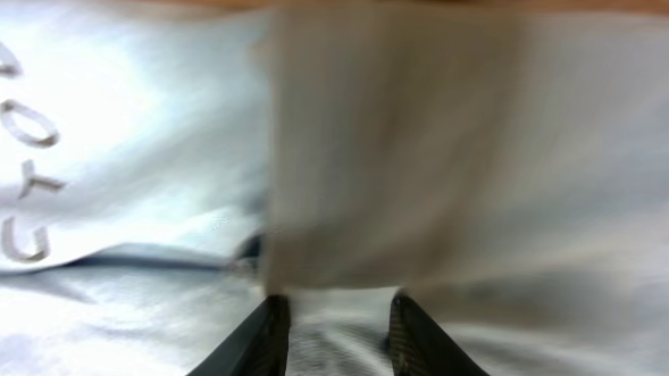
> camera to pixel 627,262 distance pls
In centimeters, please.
Approx. 9.4 cm
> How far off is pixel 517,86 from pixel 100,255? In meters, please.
Approx. 0.119 m
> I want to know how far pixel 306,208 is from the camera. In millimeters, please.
Approx. 97 mm
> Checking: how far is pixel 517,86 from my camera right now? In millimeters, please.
Approx. 83 mm
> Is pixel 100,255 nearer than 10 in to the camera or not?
Yes
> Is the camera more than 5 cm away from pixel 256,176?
Yes
